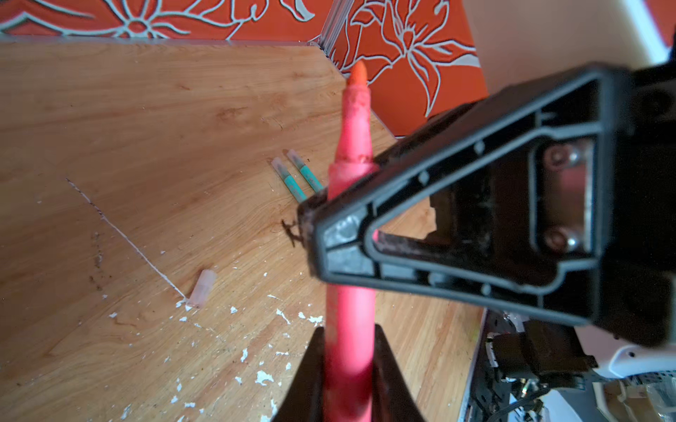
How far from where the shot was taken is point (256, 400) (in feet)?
0.780

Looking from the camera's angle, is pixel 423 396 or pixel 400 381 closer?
pixel 400 381

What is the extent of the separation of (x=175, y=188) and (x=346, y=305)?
310 millimetres

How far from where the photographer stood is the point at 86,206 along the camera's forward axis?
0.242m

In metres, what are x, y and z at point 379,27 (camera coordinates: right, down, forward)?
(0.092, -0.427, 0.619)

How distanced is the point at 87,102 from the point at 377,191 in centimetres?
41.0

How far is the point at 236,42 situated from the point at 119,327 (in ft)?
1.674

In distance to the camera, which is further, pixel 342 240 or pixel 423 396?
pixel 423 396

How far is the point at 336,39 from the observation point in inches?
27.56

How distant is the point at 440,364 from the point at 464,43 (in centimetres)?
60.1

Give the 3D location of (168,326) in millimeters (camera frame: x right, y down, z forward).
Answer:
(-171, 113, 231)

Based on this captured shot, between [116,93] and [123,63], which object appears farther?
[123,63]

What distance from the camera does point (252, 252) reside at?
0.997 feet

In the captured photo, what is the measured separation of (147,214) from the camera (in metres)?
0.265

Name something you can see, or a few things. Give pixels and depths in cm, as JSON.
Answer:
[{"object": "pen cap", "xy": [202, 288], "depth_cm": 25.2}]

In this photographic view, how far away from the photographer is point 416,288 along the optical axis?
0.069m

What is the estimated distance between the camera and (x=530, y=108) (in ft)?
0.201

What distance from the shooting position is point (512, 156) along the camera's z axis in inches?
2.74
